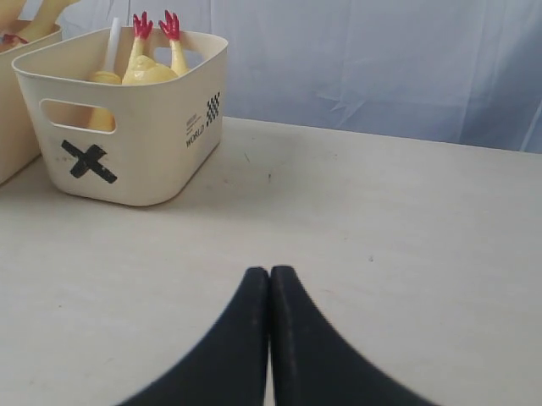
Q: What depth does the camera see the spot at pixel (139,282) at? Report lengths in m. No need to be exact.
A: Maybe 0.37 m.
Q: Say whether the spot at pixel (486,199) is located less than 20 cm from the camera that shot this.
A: no
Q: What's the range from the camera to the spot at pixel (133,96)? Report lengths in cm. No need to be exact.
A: Looks like 38 cm.
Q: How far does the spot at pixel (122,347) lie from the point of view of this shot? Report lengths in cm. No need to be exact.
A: Close to 32 cm.
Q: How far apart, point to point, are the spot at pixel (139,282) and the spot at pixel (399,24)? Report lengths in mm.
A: They're about 584 mm apart.
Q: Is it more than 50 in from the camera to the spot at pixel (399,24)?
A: no
